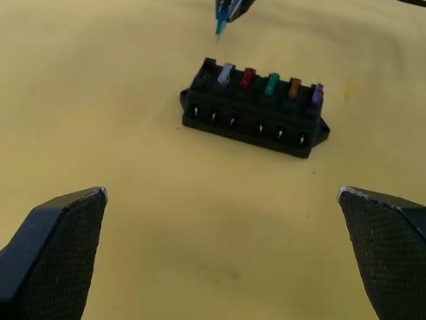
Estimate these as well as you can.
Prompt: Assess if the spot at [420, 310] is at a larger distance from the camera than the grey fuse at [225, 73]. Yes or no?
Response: no

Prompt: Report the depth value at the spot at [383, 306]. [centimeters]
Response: Looks like 8.1cm.

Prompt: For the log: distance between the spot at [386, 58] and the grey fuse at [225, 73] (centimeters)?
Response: approx 17.5cm

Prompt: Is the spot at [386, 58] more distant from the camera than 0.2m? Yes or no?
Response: yes

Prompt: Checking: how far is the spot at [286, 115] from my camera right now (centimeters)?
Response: Roughly 22.9cm.

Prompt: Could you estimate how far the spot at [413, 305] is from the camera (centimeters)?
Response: I'd estimate 7.1cm.

